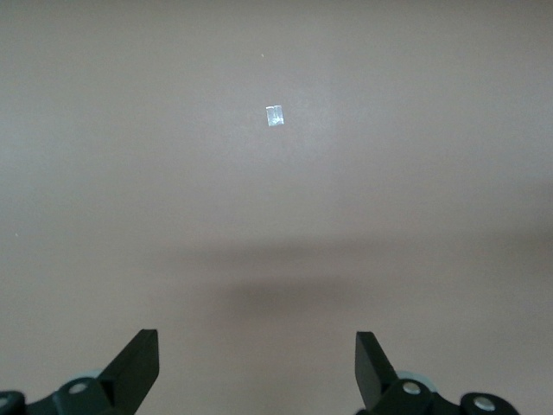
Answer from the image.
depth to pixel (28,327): 58.4 cm
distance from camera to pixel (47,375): 59.4 cm
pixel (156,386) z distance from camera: 58.9 cm
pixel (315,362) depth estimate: 57.5 cm
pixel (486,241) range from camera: 54.2 cm
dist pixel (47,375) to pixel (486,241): 79.3 cm
